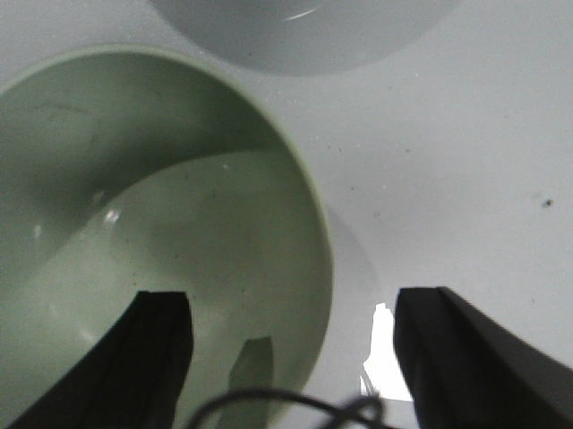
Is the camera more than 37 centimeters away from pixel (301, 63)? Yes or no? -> No
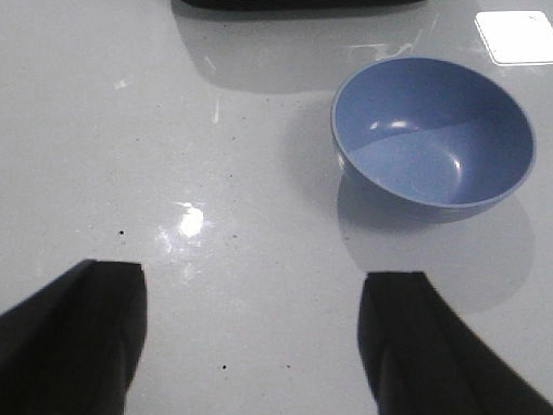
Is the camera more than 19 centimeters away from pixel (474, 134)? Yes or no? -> Yes
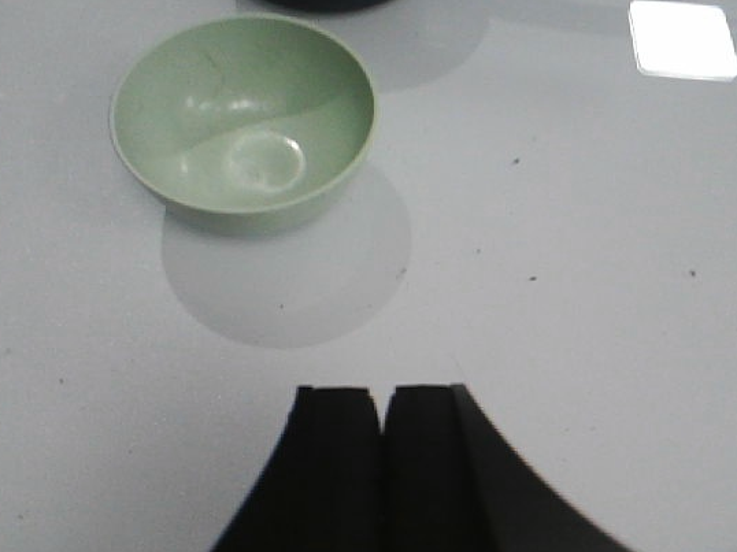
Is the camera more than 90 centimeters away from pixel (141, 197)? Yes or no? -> No
